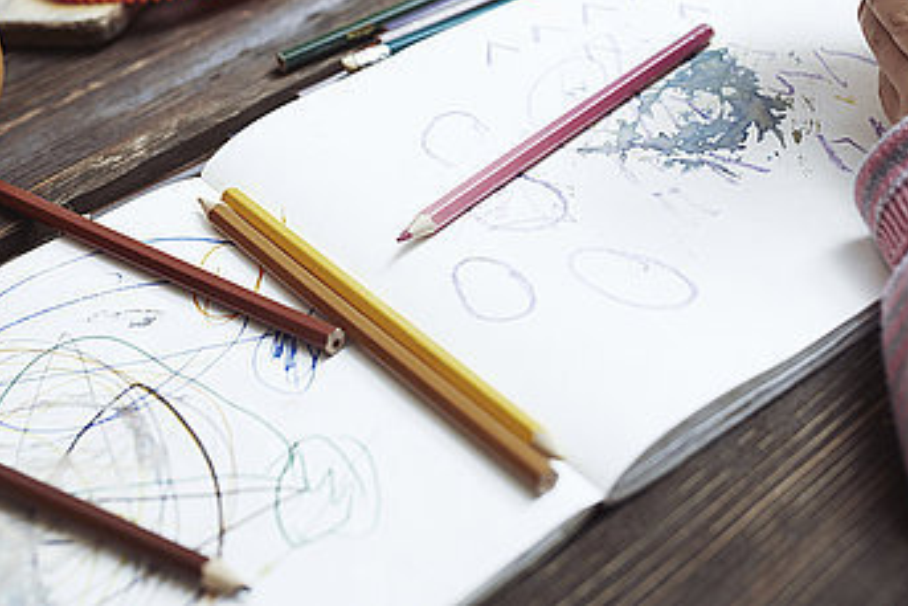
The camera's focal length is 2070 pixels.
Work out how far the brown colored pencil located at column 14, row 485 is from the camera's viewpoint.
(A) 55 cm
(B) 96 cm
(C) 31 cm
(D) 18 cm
A
